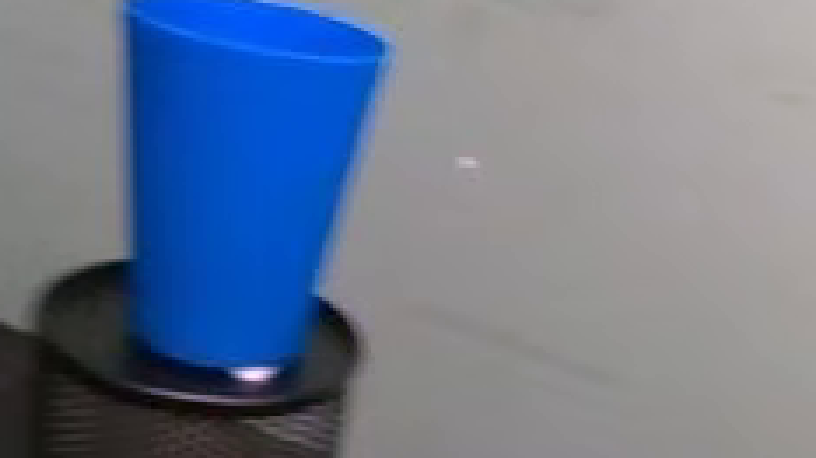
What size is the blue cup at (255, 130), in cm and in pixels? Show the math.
True size: about 9.4 cm
Edge pixels: (255, 1), (255, 365)
Apparent size = 365 - 1 = 364 px
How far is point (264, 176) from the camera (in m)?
0.314
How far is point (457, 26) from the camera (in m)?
0.722
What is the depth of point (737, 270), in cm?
70.5
